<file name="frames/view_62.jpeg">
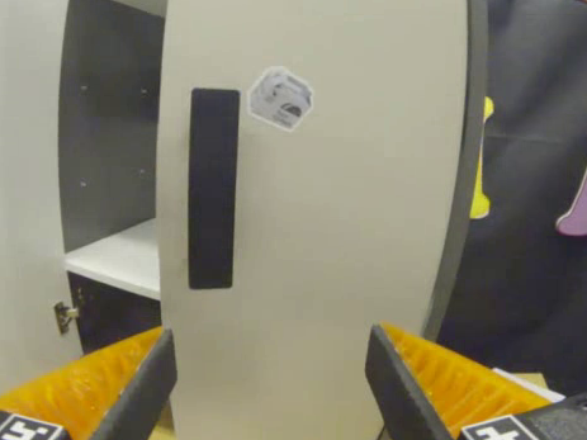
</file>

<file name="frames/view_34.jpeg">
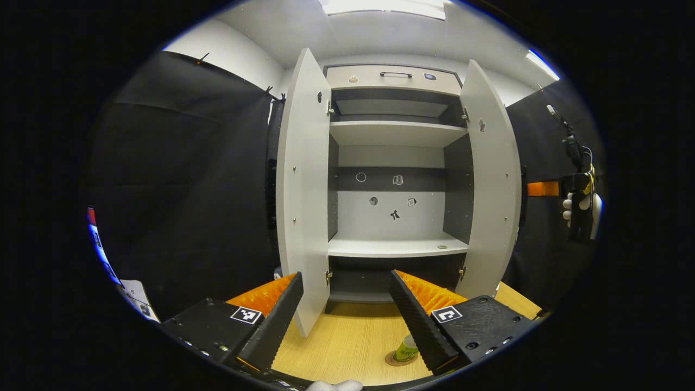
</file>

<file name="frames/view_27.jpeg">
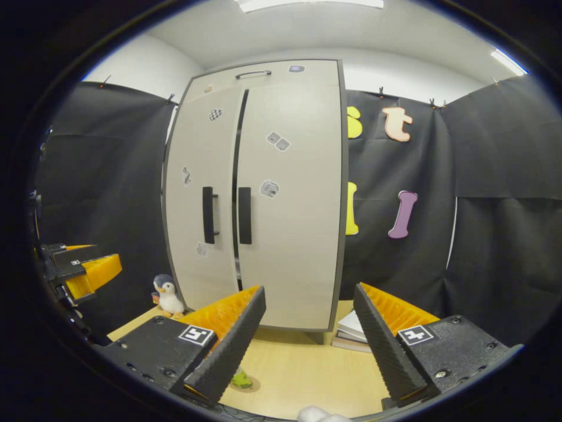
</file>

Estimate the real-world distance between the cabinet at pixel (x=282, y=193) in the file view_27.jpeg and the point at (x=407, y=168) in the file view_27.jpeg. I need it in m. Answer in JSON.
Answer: {"value_m": 0.855}
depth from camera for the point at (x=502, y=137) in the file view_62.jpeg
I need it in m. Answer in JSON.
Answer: {"value_m": 0.810}
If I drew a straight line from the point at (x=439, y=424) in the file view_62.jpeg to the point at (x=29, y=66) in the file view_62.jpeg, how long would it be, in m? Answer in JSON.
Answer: {"value_m": 0.519}
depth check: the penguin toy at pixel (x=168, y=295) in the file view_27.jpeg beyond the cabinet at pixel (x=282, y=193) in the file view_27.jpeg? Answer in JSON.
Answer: {"value": true}
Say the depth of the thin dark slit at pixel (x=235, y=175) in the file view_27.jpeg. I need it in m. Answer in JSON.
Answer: {"value_m": 0.442}
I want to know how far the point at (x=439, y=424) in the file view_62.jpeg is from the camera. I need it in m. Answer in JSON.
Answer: {"value_m": 0.085}
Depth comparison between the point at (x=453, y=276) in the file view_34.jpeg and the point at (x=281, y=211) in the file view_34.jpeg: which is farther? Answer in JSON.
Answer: {"value": "point at (x=453, y=276) in the file view_34.jpeg"}
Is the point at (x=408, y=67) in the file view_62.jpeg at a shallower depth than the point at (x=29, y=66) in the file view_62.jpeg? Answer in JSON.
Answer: {"value": true}
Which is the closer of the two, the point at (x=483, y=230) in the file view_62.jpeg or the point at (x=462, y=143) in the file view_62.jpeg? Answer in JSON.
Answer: {"value": "point at (x=462, y=143) in the file view_62.jpeg"}
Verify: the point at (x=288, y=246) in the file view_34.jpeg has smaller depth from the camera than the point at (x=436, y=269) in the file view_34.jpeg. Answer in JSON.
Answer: {"value": true}
